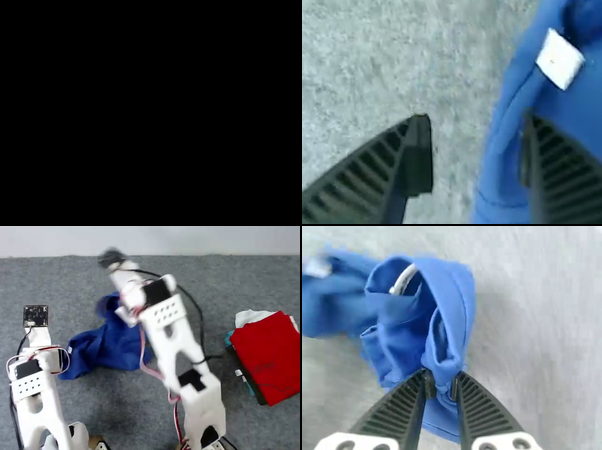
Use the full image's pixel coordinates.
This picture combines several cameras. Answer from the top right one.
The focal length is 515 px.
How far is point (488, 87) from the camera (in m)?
0.191
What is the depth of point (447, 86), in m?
0.194
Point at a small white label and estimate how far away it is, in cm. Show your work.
Position in the image: (558, 59)
Endpoints: (542, 47), (575, 74)
Apparent span = √((575 − 542)² + (74 − 47)²) = 43 px
Physical span ≈ 1.2 cm
Depth = focal length × physical span / apparent span = 515 × 1.2 / 43 = 14.4 cm
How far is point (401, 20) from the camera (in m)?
0.201
